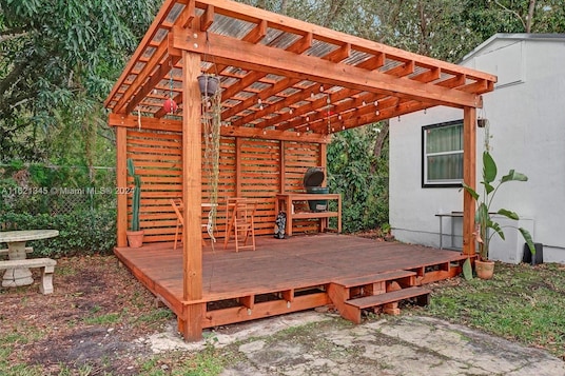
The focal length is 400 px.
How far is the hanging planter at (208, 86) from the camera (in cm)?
329.7
